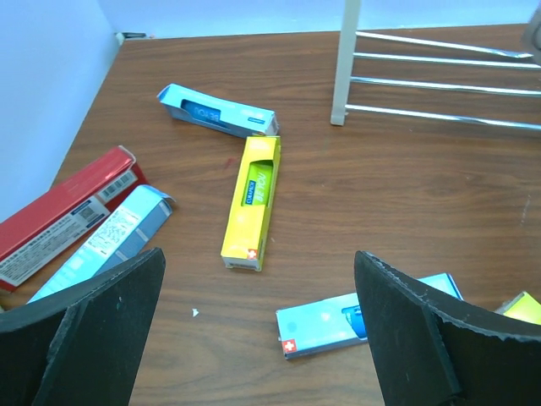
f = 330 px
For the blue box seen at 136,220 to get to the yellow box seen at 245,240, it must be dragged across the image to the right.
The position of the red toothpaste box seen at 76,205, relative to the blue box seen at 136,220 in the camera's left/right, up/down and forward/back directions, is 2.6 inches left, 0.6 inches up and 0.1 inches forward.
